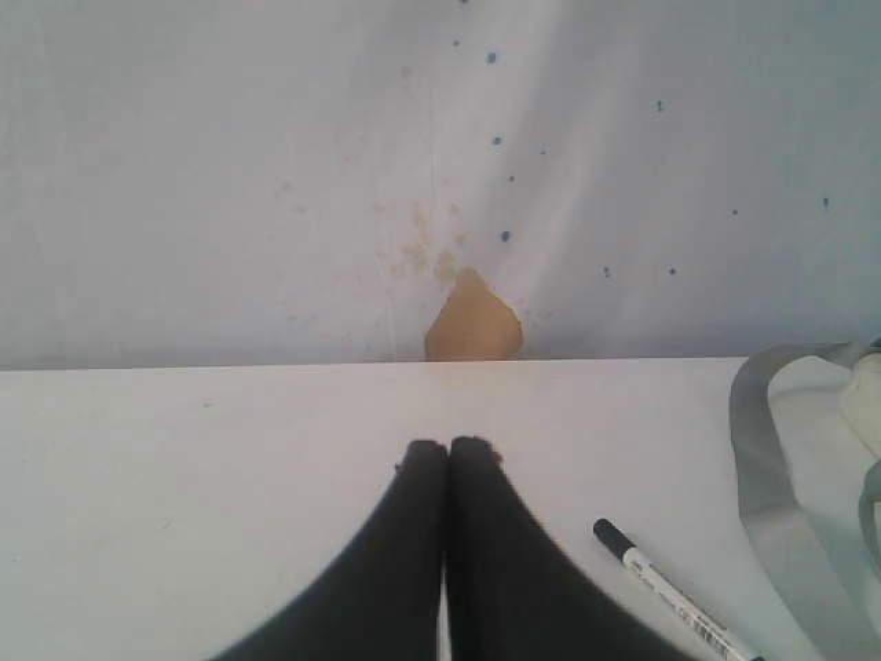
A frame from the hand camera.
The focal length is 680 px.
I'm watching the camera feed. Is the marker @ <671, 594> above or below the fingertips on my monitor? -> Below.
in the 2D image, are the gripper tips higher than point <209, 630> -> Yes.
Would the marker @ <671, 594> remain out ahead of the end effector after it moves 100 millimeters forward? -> Yes.
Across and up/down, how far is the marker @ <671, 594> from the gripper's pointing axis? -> 128 millimeters to the right, 217 millimeters down.
